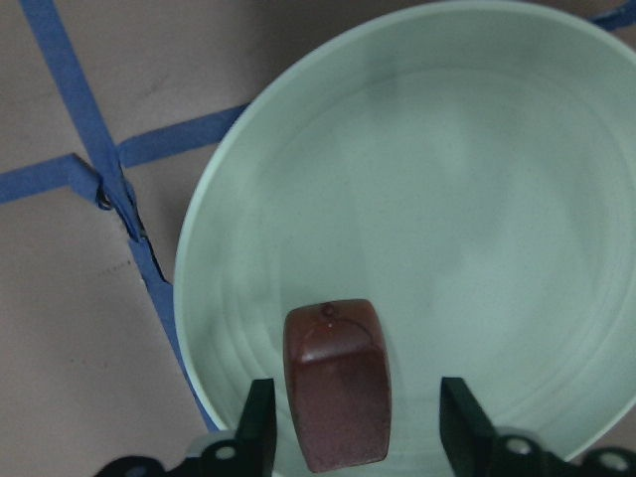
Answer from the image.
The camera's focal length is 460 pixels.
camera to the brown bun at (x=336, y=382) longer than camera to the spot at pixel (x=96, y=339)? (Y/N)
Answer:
N
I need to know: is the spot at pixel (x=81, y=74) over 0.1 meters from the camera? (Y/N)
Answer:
Y
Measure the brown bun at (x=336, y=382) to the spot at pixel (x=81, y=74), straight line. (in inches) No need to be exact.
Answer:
About 5 inches, straight-line.
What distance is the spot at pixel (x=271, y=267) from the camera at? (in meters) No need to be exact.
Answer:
Roughly 0.18 meters.
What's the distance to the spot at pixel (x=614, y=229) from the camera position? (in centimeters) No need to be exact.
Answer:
Its depth is about 18 centimeters.
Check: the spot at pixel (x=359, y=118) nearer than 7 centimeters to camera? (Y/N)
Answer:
N
